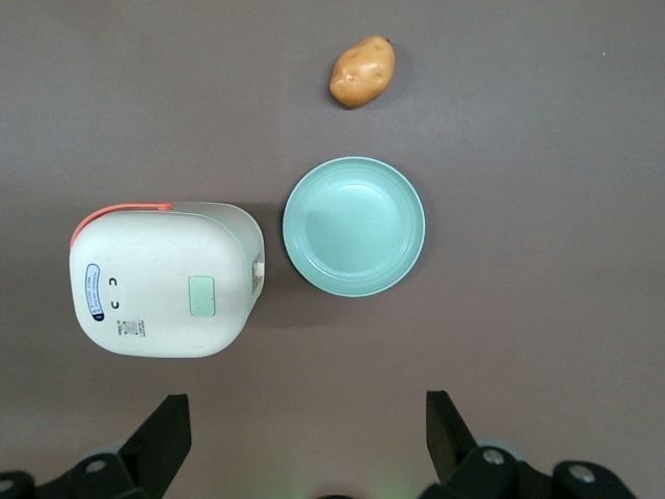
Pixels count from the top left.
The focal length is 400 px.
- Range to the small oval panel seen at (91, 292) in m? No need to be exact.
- Estimated at 0.42 metres.
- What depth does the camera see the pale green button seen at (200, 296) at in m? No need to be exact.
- Approximately 0.42 metres.
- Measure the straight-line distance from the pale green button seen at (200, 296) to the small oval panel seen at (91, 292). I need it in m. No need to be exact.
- Around 0.12 metres.
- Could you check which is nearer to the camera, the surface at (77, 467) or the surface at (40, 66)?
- The surface at (77, 467), by the look of it.
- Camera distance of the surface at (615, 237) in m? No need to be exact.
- The depth is 0.58 metres.
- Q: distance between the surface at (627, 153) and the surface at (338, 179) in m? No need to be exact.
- They're about 0.41 metres apart.
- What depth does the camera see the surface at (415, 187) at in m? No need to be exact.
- Its depth is about 0.57 metres.
